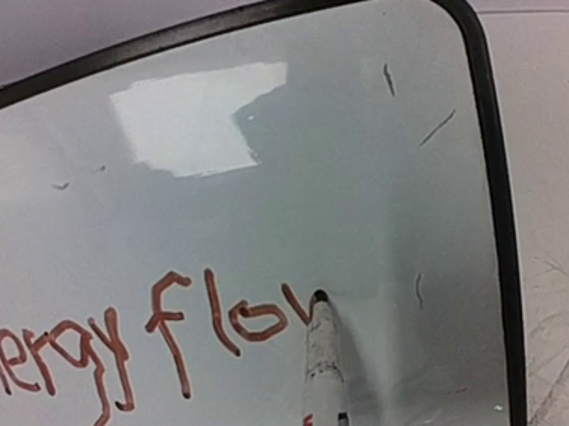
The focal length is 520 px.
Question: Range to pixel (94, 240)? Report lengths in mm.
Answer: It's about 145 mm away.

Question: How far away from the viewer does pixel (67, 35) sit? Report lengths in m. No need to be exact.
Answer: Around 0.65 m.

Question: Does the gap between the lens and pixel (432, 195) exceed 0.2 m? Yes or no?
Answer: no

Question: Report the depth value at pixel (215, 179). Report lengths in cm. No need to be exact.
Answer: About 14 cm from the camera.

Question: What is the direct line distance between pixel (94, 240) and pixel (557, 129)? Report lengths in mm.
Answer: I'd say 327 mm.

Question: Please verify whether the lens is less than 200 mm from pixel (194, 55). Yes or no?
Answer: yes

